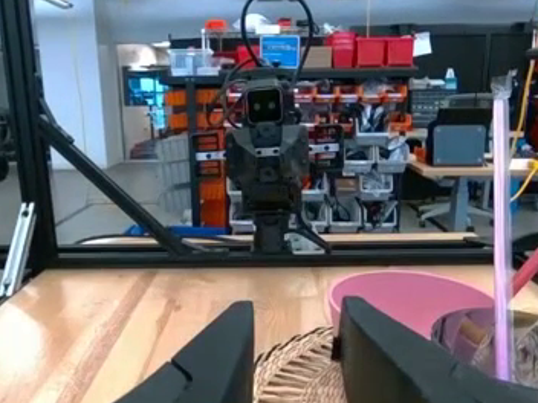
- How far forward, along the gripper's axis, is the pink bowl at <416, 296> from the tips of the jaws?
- 343 millimetres
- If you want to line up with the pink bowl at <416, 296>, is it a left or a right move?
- right
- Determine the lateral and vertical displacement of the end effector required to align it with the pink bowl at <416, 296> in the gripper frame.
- right 160 millimetres, then down 176 millimetres
